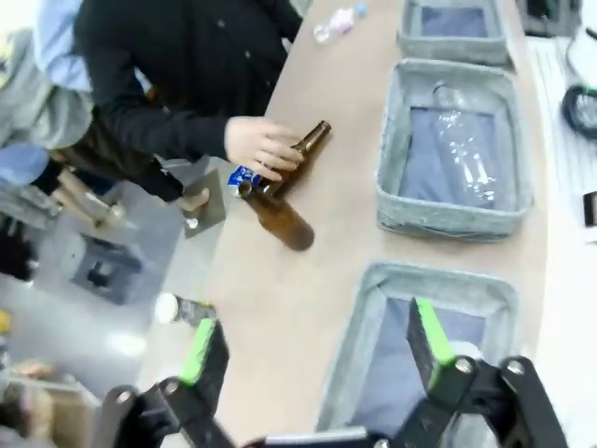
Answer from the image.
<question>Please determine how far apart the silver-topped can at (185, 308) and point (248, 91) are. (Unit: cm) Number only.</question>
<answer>53.6</answer>
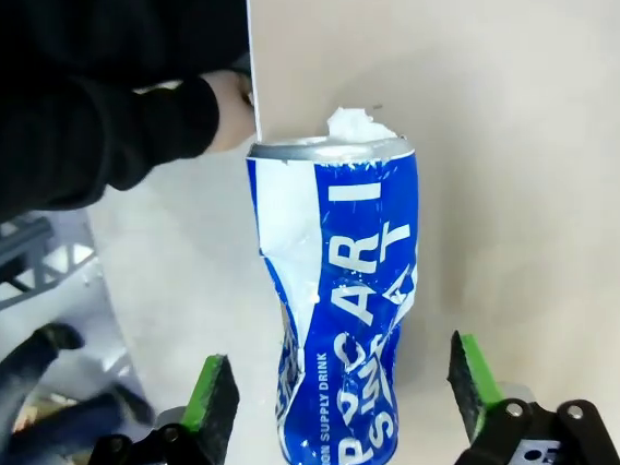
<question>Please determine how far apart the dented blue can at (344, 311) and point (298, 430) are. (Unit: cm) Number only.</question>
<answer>5.1</answer>
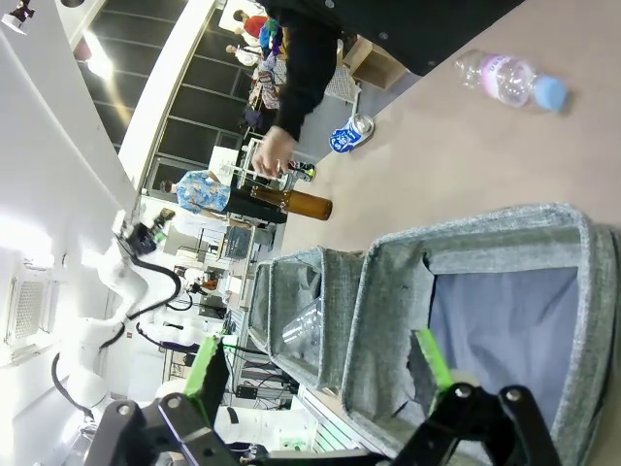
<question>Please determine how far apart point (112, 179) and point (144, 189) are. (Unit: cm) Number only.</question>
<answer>151.8</answer>
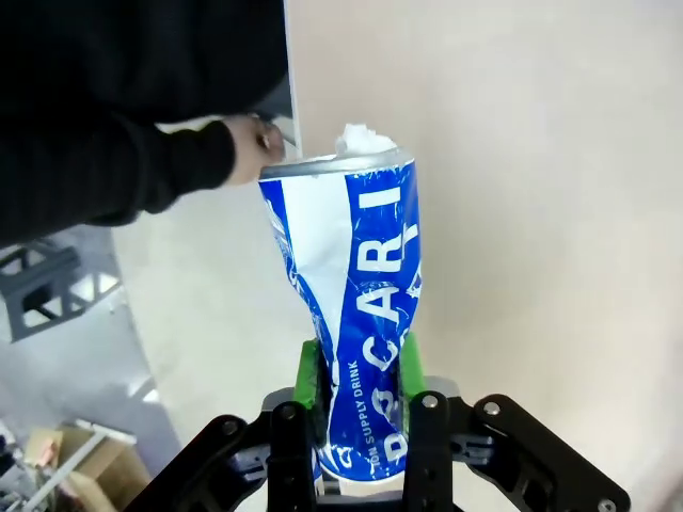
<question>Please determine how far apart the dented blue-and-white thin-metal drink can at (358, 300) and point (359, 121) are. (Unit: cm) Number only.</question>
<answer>10.8</answer>
